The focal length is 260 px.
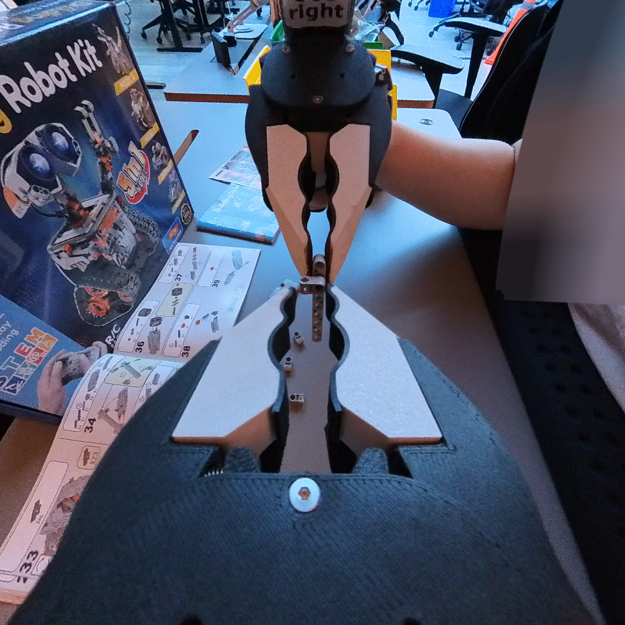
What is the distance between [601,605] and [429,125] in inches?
30.10

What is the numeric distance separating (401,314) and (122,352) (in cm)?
32.3

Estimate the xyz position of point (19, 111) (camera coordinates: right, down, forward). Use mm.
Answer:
(-198, -136, 177)

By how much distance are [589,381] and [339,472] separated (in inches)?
10.10

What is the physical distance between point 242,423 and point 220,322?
25.7cm

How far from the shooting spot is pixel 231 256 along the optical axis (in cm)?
37.3

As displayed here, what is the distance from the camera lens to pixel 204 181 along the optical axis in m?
0.477

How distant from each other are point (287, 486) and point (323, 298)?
0.374 feet

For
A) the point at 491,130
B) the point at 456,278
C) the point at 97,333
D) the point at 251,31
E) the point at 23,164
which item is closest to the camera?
the point at 23,164

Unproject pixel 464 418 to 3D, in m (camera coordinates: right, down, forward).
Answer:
(0.039, 0.027, 0.068)

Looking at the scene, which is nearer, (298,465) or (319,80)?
(319,80)

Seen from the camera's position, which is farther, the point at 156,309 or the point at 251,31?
the point at 251,31

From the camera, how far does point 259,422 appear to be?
0.068 meters

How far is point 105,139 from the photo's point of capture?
0.797ft

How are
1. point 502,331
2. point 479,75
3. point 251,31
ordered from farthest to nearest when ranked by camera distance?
point 479,75 > point 251,31 > point 502,331

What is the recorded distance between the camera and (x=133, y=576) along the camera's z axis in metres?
0.041

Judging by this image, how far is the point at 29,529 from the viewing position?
8.10 inches

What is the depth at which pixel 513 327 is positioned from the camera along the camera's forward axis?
294 millimetres

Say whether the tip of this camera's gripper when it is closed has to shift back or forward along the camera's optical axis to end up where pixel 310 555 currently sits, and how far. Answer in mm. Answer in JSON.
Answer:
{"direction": "back", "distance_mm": 110}

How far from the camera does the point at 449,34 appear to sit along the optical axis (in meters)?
3.502

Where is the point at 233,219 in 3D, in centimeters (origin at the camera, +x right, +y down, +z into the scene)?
(-12.4, -14.5, 41.0)

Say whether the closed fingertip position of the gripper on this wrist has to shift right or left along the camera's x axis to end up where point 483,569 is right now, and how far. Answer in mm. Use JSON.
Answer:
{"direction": "right", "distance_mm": 27}

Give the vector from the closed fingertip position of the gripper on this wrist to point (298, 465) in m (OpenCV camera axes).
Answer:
(-0.012, 0.150, 0.081)

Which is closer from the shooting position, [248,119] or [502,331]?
[248,119]

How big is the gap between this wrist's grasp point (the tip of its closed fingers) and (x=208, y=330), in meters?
0.191

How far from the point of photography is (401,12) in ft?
12.618

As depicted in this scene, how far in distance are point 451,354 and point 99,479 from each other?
0.311 metres
